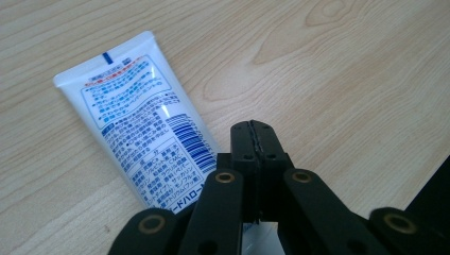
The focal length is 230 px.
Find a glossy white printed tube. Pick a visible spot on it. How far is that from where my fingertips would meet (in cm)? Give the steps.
Where the fingertips would meet: at (245, 131), depth ≈ 11.2 cm
Glossy white printed tube: at (122, 89), depth ≈ 12.6 cm
Forward = object depth − fingertip depth = 12.6 − 11.2 = 1.4 cm
Right of the fingertips ≈ -6.6 cm
Down from the fingertips ≈ -2.3 cm
Total distance = √(forward² + right² + down²) = √(1.4² + (-6.6)² + (-2.3)²) = 7.1 cm
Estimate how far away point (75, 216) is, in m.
0.113
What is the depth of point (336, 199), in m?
0.062
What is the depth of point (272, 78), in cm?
15.3
